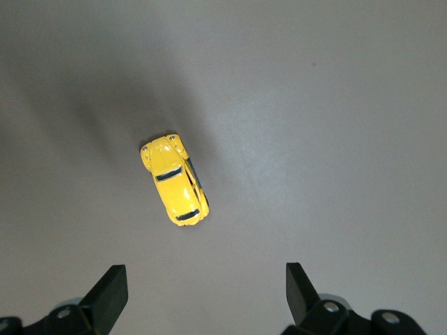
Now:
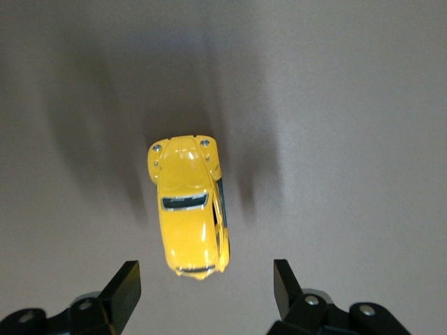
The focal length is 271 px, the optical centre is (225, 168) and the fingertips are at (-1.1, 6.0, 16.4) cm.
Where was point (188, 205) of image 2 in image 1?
[172, 175]
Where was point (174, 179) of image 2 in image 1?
[160, 163]
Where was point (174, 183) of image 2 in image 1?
[160, 165]
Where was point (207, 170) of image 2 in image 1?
[177, 153]
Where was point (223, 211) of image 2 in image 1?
[196, 177]
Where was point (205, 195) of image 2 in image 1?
[180, 167]
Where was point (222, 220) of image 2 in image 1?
[196, 182]
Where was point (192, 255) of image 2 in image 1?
[183, 205]
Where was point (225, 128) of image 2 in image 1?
[182, 127]
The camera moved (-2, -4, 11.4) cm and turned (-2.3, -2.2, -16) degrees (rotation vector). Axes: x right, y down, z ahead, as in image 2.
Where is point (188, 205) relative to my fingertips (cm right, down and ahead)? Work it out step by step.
Same point in image 1: (172, 175)
Lens distortion: small
Corrected for the turn = (172, 175) rotated by (2.3, 2.2, 16) degrees = (184, 151)
Shift in y = 151 - 205 = -54 px
Pixels from centre = 151 - 168 = -17 px
Depth = (focal length · move down - pixels from centre · move ahead) / shift = (271 · (-4) - (-17) · 11.4) / (-54) = (-1084 - (-193.8)) / (-54) = -890.2 / (-54) = 16.5 cm
Right of the camera = (x - centre x) · depth / focal length = (188 - 225) · 16.5 / 271 = -2.3 cm
Down from the camera = (y - centre y) · depth / focal length = (205 - 168) · 16.5 / 271 = 2.3 cm
Offset = (right, down, depth) - fingertips = (-2.3, 2.3, 16.5) - (-1.1, 6.0, 16.4) = (-1.2, -3.7, 0.1) cm
Between the fingers? no
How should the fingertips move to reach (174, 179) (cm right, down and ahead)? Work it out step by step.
Same point in image 1: (160, 163)
Lens distortion: small
Corrected for the turn = (160, 163) rotated by (2.3, 2.2, 16) degrees = (176, 136)
Shift in y = 136 - 179 = -43 px
Pixels from centre = 136 - 168 = -32 px
Depth = (focal length · move down - pixels from centre · move ahead) / shift = (271 · (-4) - (-32) · 11.4) / (-43) = (-1084 - (-364.8)) / (-43) = -719.2 / (-43) = 16.7 cm
Right of the camera = (x - centre x) · depth / focal length = (174 - 225) · 16.7 / 271 = -3.1 cm
Down from the camera = (y - centre y) · depth / focal length = (179 - 168) · 16.7 / 271 = 0.7 cm
Offset = (right, down, depth) - fingertips = (-3.1, 0.7, 16.7) - (-1.1, 6.0, 16.4) = (-2.0, -5.3, 0.3) cm
Between the fingers? no
